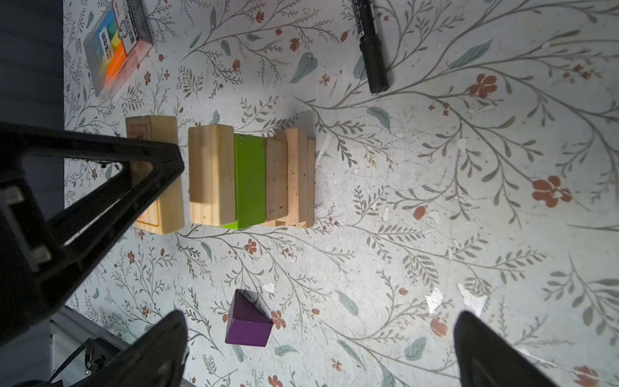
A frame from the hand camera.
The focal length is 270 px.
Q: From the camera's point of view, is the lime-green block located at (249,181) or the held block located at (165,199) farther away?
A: lime-green block
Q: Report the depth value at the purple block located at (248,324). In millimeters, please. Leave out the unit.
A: 279
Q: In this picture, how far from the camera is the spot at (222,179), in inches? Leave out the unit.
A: 6.7
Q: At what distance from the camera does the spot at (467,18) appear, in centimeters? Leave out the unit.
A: 17.5
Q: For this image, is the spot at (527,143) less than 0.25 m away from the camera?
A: yes
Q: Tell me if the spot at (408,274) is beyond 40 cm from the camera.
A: no
